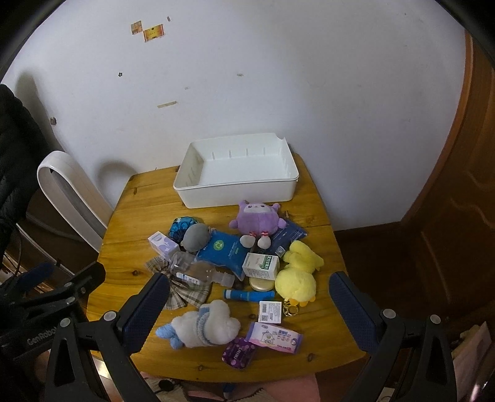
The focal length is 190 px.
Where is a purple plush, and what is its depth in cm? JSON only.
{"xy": [257, 220], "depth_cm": 40.7}
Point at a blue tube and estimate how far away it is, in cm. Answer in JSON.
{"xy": [251, 295], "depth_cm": 35.8}
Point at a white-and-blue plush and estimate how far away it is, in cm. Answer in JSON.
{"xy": [204, 325], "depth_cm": 29.3}
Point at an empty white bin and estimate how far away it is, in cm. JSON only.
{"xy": [238, 173], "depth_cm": 57.4}
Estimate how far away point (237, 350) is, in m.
0.290
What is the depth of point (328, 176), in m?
0.738
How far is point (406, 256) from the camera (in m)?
1.026
